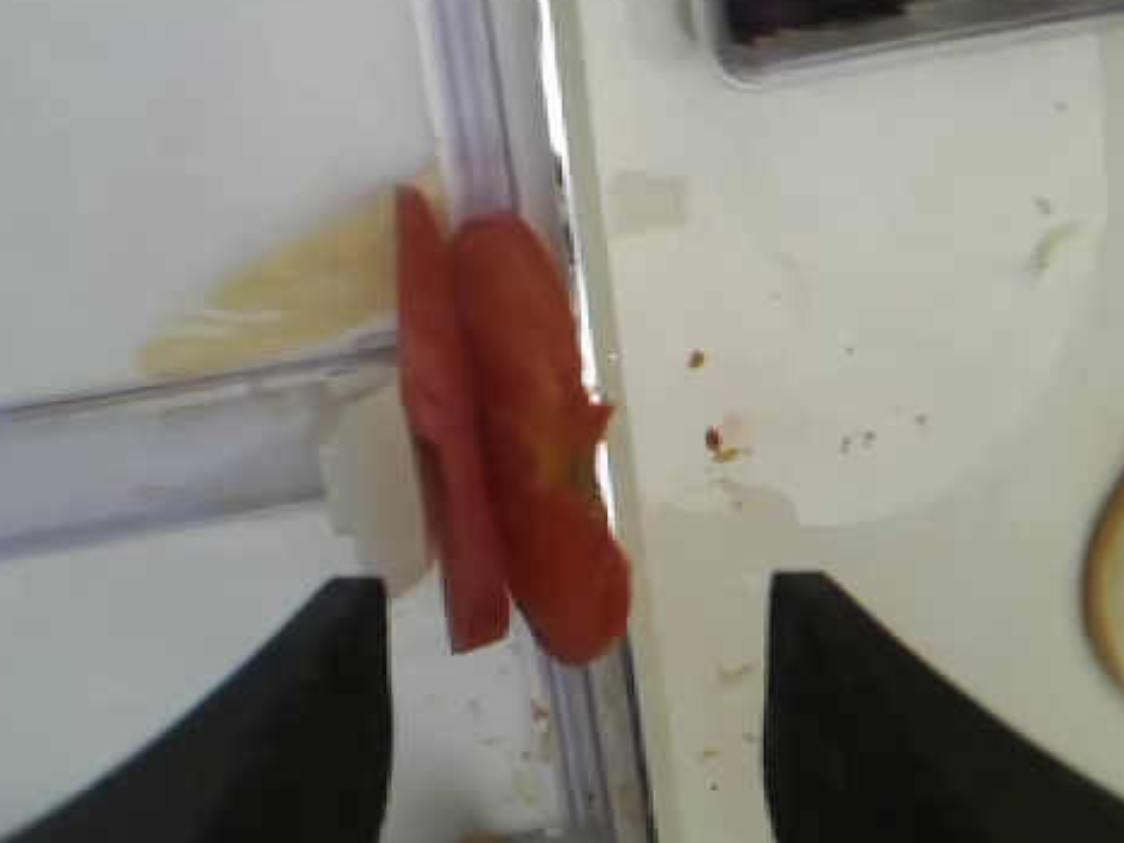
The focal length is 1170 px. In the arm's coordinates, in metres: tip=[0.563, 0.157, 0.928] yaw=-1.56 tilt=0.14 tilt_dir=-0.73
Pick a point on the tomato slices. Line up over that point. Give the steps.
Tomato slices: at (510, 440)
Where the gripper would land: (520, 399)
Offset right in the image ≈ -0.001 m
Offset up in the image ≈ -0.009 m
Image right, in the arm's axes = (cos(yaw), sin(yaw)) = (cos(-1.56), sin(-1.56)) = (0.011, -1.000)
Image up, in the arm's axes = (-sin(yaw), cos(yaw)) = (1.000, 0.011)
Move = offset right * image right + offset up * image up = -0.001 * (0.011, -1.000) + (-0.009) * (1.000, 0.011) = (-0.009, 0.001) m
Target = tip + move = (0.563, 0.157) + (-0.009, 0.001) = (0.554, 0.158) m
Length of the move = sqrt((-0.009)^2 + 0.001^2) = 0.009 m
Lined up to begin with (within 0.02 m)? 0.009 < 0.02, so yes
